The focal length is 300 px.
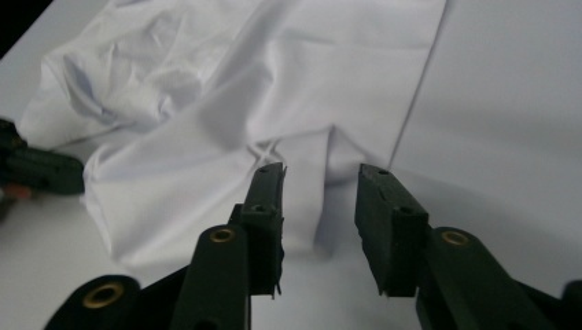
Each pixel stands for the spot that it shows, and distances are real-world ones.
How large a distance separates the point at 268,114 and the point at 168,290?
133mm

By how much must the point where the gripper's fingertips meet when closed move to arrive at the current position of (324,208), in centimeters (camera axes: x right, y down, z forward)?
(0.7, 1.4, 2.7)

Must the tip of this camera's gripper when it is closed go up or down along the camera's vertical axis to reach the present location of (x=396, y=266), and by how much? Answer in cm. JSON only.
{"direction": "down", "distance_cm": 1.9}

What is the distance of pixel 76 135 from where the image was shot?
266 mm

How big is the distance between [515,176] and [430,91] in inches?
2.14

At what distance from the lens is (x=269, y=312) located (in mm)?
130

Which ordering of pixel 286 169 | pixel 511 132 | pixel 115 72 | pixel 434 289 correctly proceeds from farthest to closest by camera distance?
1. pixel 115 72
2. pixel 286 169
3. pixel 511 132
4. pixel 434 289

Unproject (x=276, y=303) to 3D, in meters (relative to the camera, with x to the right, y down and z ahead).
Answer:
(-0.006, 0.061, 0.131)

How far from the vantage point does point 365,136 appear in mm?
149

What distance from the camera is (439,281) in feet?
0.198

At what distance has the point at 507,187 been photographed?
0.376 ft

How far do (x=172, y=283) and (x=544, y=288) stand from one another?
11.5cm

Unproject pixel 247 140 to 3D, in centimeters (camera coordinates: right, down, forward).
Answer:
(-2.6, -1.4, 18.0)

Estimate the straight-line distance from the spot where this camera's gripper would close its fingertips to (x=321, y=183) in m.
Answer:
0.026

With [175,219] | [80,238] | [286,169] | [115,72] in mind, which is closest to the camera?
[286,169]

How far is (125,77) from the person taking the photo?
0.238 metres

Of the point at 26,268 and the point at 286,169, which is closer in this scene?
the point at 286,169

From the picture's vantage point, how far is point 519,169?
0.380 ft

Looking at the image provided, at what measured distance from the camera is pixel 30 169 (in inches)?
7.71

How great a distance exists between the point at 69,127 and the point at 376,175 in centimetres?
30.2

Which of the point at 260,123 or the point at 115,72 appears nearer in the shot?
the point at 260,123

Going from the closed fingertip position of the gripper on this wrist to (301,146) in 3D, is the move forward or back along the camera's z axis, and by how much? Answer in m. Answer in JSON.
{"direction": "forward", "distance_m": 0.048}

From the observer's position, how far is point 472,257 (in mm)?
62

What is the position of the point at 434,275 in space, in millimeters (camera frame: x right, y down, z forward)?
(30, 23, 63)

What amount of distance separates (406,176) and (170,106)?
0.519 ft

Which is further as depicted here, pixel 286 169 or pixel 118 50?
pixel 118 50

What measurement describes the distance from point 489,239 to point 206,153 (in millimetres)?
147
